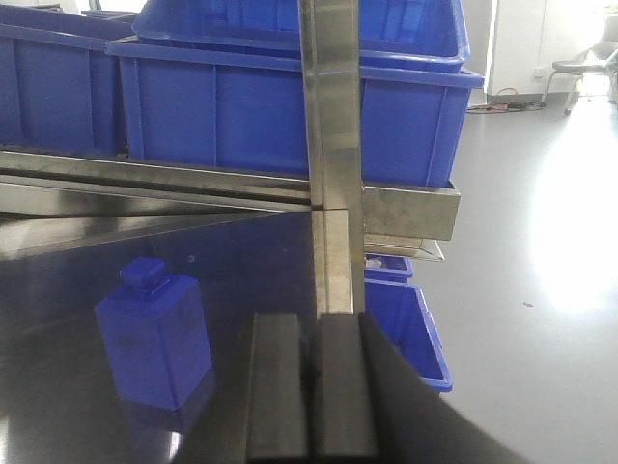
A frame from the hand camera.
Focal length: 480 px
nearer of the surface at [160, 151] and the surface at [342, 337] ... The surface at [342, 337].
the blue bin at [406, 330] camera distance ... 45 inches.
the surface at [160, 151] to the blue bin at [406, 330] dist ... 29 inches.
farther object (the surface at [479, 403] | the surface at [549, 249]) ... The surface at [549, 249].
